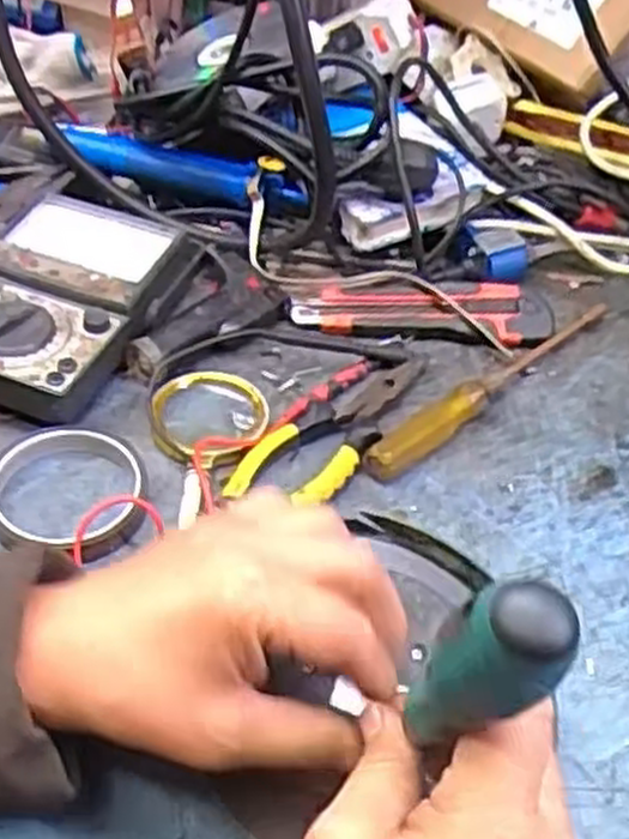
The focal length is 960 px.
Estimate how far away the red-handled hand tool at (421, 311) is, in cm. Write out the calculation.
Edge pixels: (289, 315), (554, 315)
Physical size across the line of sight ≈ 16.8 cm
Apparent size = 554 - 289 = 265 px
Distance from the camera = focal length * physical size / apparent size = 960 * 16.8 / 265 = 60.9 cm
